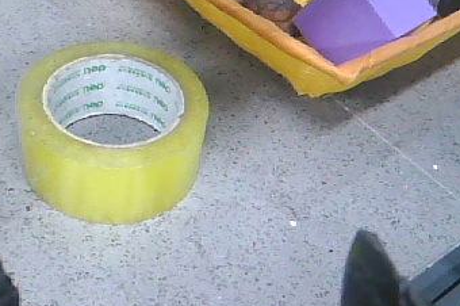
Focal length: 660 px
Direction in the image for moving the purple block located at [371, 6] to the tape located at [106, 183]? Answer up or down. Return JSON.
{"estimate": "down"}
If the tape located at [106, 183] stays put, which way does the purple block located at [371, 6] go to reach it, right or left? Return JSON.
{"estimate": "left"}
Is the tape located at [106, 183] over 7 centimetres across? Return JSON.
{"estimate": true}
